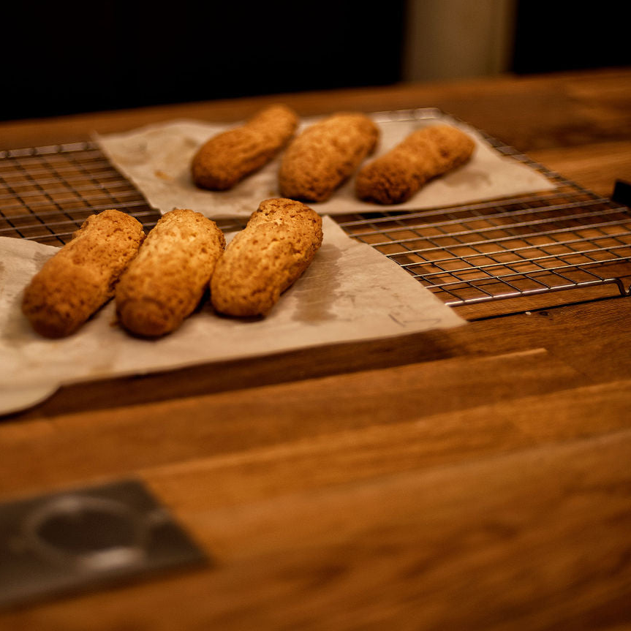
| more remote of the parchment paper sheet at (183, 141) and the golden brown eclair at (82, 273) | parchment paper sheet |
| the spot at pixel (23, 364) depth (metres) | 1.2 |
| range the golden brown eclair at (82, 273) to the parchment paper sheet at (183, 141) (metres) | 0.3 |
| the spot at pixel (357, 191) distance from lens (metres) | 1.4 |
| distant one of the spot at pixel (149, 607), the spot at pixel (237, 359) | spot at pixel (237, 359) |
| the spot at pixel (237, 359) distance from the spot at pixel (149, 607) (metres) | 0.2 |
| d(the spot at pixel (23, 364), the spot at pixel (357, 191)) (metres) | 0.4 |
